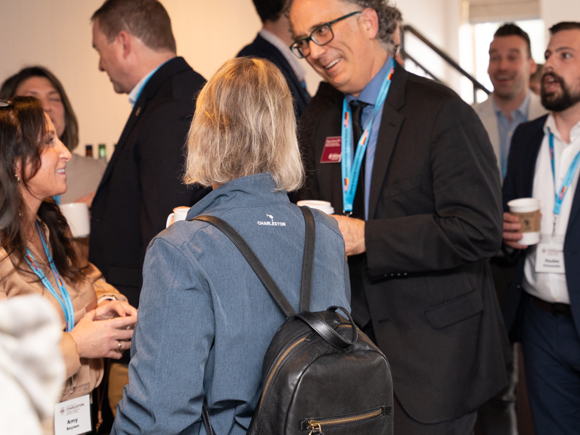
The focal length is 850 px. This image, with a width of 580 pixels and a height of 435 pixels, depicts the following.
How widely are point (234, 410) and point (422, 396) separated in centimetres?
77

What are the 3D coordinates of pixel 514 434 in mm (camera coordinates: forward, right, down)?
(3629, 971, 941)

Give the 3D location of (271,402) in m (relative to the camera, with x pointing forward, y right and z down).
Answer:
(1.45, -0.03, 0.31)

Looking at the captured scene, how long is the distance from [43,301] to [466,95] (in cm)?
897

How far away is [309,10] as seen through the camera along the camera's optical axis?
2314 millimetres

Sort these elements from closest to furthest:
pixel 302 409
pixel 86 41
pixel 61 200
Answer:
pixel 302 409, pixel 61 200, pixel 86 41

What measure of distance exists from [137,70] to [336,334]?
5.56 ft

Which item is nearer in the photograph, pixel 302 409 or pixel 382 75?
pixel 302 409

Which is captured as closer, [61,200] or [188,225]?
[188,225]

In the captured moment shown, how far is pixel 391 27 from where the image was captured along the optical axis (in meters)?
2.41

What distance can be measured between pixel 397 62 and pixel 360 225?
581 millimetres

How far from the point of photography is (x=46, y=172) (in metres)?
2.10

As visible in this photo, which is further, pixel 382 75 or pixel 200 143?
pixel 382 75

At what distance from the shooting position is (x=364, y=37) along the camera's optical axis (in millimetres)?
2323

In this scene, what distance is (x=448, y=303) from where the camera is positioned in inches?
89.0

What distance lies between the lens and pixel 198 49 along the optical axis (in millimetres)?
5219

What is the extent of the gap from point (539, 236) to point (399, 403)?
79cm

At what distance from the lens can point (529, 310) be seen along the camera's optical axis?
287cm

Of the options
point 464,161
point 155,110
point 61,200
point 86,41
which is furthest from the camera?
point 86,41

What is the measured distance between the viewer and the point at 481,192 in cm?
218

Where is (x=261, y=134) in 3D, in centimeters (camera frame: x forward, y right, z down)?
(165, -6, -16)

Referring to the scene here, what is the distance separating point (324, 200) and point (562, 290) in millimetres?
874

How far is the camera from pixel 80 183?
11.7ft
